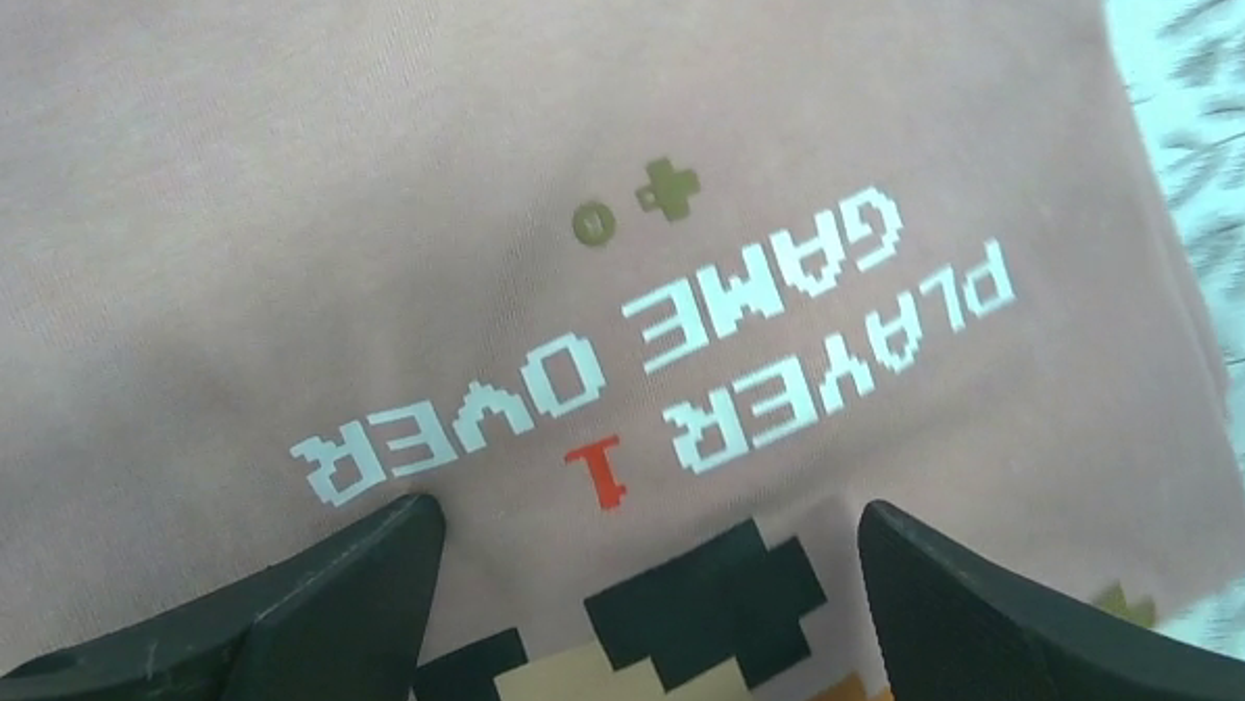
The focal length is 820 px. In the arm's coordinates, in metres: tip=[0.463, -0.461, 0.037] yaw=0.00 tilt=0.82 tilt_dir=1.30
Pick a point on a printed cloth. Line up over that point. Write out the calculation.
Printed cloth: at (418, 159)
Going straight down, the gripper lands at: (633, 509)
Error right in the picture ≈ -0.039 m
Error up in the picture ≈ 0.064 m
Picture right, in the arm's axes = (cos(yaw), sin(yaw)) = (cos(0.00), sin(0.00)) = (1.000, 0.000)
Picture up, in the arm's axes = (-sin(yaw), cos(yaw)) = (0.000, 1.000)
Move = error right × picture right + error up × picture up = -0.039 × (1.000, 0.000) + 0.064 × (0.000, 1.000) = (-0.039, 0.064) m
New position = tip + move = (0.463, -0.461) + (-0.039, 0.064) = (0.424, -0.397) m
Distance to move = √((-0.039)² + 0.064²) = 0.075 m
Lined up before moving (within 0.02 m)? 0.075 ≥ 0.02, so no
